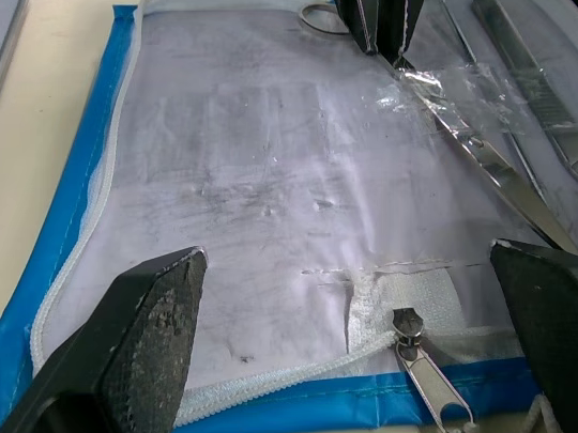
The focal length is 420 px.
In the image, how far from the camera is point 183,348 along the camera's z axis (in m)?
0.079

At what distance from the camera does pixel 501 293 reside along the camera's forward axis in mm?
97

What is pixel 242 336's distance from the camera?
0.313 feet

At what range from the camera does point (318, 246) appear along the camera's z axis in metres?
0.109

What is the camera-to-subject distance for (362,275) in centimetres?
10.3

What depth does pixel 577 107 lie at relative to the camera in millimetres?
130

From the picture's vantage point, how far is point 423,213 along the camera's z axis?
0.372 ft

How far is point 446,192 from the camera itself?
4.59 inches

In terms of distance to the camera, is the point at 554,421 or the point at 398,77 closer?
the point at 554,421

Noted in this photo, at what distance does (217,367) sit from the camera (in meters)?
0.091

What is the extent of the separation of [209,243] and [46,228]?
43 mm

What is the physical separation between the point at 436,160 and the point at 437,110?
0.070 feet

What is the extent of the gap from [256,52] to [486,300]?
4.55 inches

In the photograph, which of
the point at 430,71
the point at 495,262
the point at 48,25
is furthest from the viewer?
the point at 48,25

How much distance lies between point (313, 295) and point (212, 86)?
0.084 metres

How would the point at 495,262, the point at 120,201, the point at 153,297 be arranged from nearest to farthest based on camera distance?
the point at 153,297 → the point at 495,262 → the point at 120,201

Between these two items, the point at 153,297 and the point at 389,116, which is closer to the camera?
the point at 153,297

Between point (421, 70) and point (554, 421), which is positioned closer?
point (554, 421)

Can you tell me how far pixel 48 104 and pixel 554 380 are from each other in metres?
0.175

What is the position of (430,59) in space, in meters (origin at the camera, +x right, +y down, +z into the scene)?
(0.052, -0.058, 0.152)

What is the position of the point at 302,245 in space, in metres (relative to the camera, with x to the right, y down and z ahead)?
(0.003, 0.007, 0.110)

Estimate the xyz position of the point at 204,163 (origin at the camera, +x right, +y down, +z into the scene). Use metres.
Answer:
(-0.025, -0.016, 0.125)
